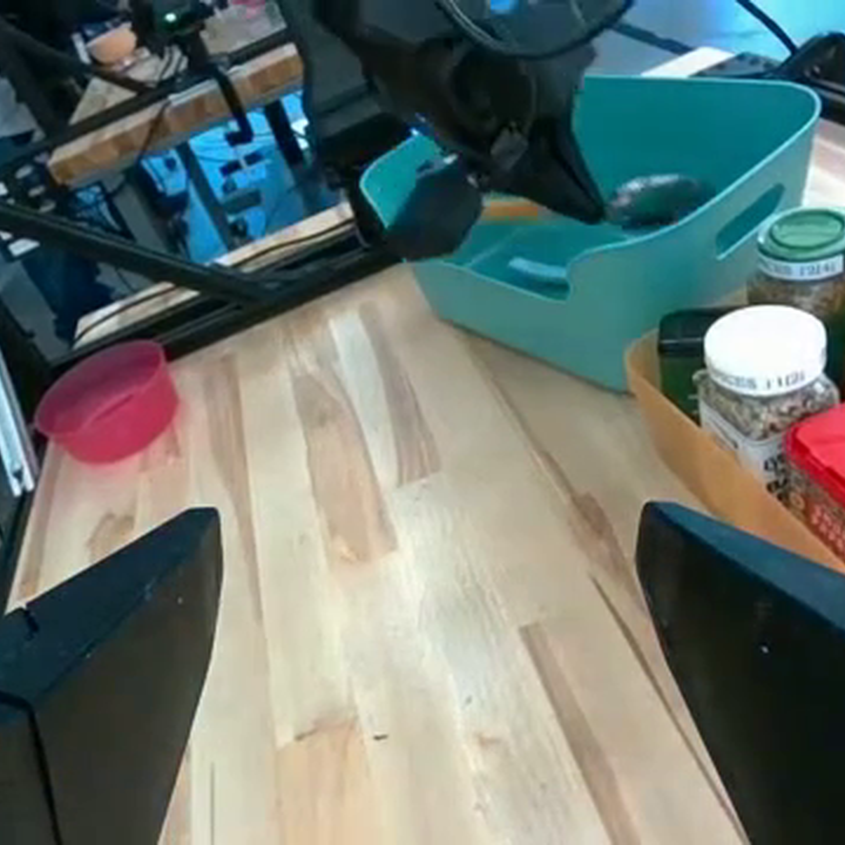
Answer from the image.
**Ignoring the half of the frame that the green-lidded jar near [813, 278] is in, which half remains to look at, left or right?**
left

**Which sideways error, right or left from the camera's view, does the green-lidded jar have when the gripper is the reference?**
right

